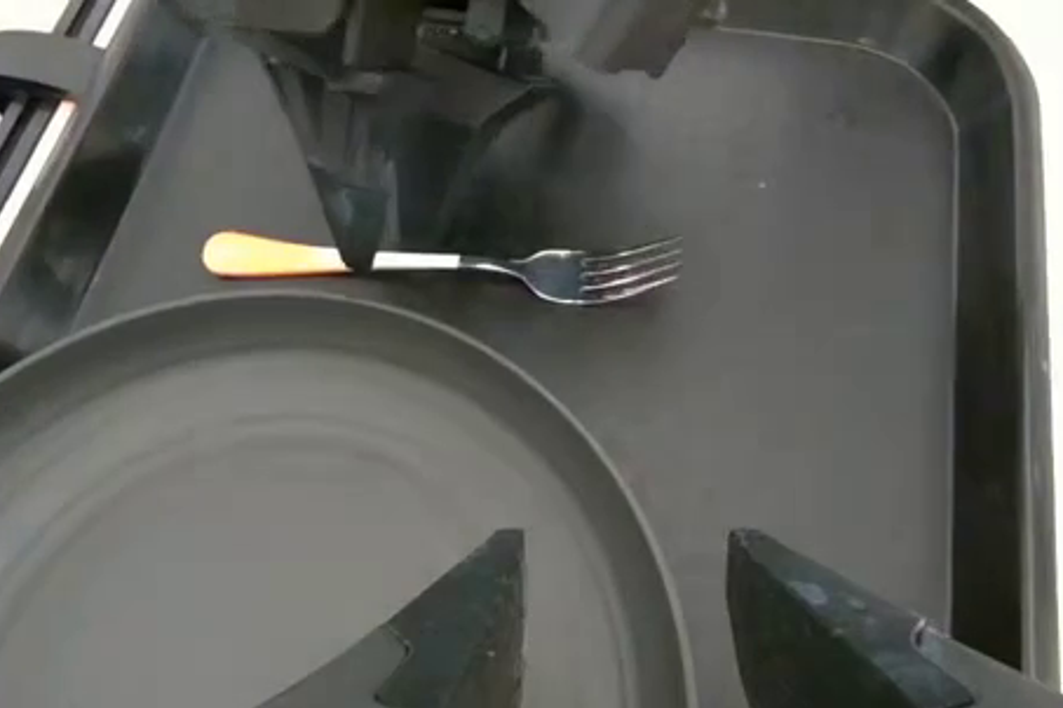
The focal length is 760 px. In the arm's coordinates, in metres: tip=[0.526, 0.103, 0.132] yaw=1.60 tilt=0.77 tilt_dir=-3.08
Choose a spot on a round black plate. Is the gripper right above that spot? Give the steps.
Round black plate: at (219, 587)
Going straight down, the gripper lands at: (613, 650)
Offset right in the image: about -0.123 m
Offset up in the image: about 0.020 m
Image right, in the arm's axes = (cos(yaw), sin(yaw)) = (cos(1.60), sin(1.60)) = (-0.029, 1.000)
Image up, in the arm's axes = (-sin(yaw), cos(yaw)) = (-1.000, -0.029)
Move = offset right * image right + offset up * image up = -0.123 * (-0.029, 1.000) + 0.020 * (-1.000, -0.029) = (-0.016, -0.124) m
Target = tip + move = (0.526, 0.103) + (-0.016, -0.124) = (0.510, -0.021) m
Distance to move = sqrt((-0.016)^2 + (-0.124)^2) = 0.125 m
Lined up (within 0.02 m)? 0.125 >= 0.02, so no
